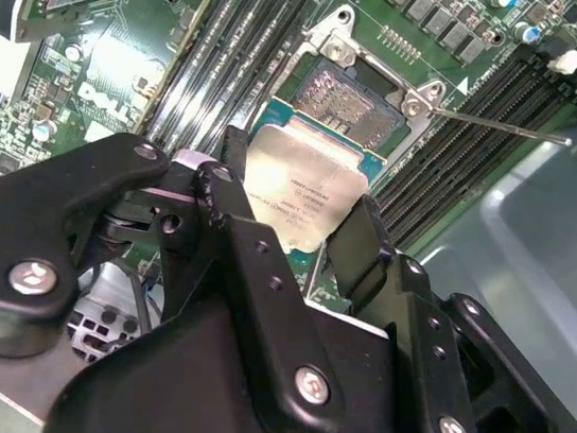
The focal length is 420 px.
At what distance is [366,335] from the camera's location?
0.09 meters

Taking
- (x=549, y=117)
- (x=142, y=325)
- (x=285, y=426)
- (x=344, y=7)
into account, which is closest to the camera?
(x=285, y=426)

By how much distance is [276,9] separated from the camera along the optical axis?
0.18 meters

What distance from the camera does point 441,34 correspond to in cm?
18.6

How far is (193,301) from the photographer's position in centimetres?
9.2

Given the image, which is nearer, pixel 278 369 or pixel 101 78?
pixel 278 369

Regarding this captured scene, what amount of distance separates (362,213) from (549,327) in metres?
0.09

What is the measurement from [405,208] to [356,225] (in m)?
0.10

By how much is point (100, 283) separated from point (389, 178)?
205mm

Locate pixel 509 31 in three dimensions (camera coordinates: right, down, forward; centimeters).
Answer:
(9.8, -8.2, 18.7)

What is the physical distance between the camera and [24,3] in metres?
0.12

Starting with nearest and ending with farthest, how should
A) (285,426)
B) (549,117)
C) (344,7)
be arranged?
(285,426)
(344,7)
(549,117)

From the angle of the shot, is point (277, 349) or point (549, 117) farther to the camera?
point (549, 117)

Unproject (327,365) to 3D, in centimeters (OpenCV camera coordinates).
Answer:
(0.6, 2.3, 6.7)

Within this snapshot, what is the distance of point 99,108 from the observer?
203 mm

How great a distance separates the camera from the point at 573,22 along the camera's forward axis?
18.6 centimetres

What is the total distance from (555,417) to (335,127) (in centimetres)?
14.9

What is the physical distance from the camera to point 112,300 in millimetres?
295

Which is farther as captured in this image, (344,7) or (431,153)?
(431,153)

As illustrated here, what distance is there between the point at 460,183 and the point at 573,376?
0.346ft

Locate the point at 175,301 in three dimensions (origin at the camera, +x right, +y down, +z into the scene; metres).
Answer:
(-0.027, 0.020, 0.098)

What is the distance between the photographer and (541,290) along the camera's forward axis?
180 mm

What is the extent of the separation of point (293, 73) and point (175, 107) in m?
0.06
